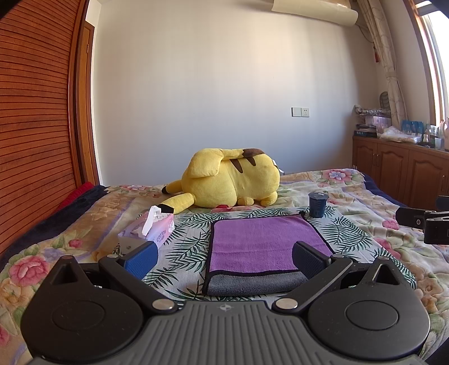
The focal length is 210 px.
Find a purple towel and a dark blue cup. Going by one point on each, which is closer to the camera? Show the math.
Purple towel: pixel (263, 244), depth: about 47.7 cm
Dark blue cup: pixel (317, 205), depth: about 59.7 cm
Depths: 47.7 < 59.7
Closer to the camera: purple towel
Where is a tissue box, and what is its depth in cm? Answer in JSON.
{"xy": [151, 230], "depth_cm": 46.1}
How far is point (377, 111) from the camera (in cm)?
141.5
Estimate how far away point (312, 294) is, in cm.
6.3
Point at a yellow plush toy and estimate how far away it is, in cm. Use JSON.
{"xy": [230, 180], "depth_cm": 77.1}
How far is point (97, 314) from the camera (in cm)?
4.8
